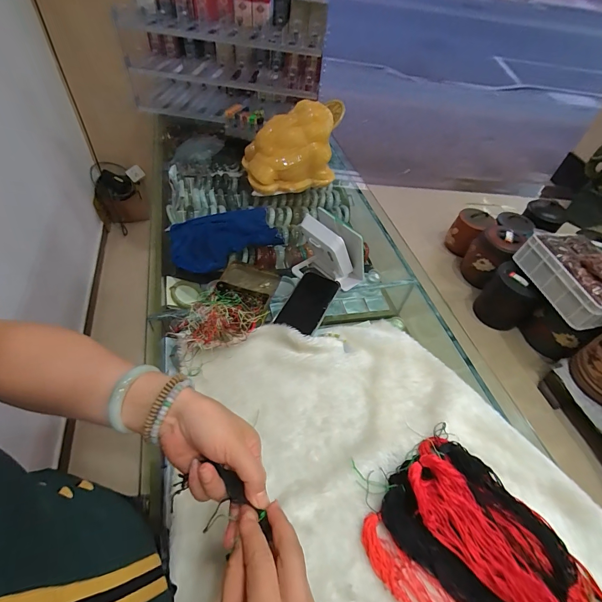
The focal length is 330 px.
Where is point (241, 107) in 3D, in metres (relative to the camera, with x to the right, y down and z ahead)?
(-0.184, -0.597, 1.032)

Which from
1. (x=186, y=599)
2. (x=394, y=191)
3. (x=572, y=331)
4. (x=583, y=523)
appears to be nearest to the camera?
(x=186, y=599)

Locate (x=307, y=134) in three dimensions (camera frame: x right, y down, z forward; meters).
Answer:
(0.017, -0.431, 0.865)

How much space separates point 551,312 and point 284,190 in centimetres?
147.3

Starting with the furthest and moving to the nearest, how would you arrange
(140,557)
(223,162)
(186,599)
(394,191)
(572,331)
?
1. (394,191)
2. (572,331)
3. (223,162)
4. (186,599)
5. (140,557)

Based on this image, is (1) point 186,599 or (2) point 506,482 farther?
(2) point 506,482

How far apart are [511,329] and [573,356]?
1.000 ft

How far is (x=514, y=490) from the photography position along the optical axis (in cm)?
47.2

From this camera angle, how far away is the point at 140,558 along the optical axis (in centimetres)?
29.7

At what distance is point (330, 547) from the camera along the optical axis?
41.3cm

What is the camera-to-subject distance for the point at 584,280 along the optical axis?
1.42 meters

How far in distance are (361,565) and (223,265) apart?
0.56 m

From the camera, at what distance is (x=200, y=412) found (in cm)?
29.9

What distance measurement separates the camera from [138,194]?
1963 mm

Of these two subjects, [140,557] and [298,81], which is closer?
[140,557]

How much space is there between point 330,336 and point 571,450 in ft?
4.97

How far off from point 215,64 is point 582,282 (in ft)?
5.59

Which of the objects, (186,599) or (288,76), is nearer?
(186,599)

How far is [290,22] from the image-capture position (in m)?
1.09

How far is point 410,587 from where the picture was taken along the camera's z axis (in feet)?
1.28

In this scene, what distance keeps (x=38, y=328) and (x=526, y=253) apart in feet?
6.20

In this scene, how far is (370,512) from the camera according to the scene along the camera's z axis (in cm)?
43.7

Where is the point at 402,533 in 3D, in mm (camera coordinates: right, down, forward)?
(127, 292, 419)
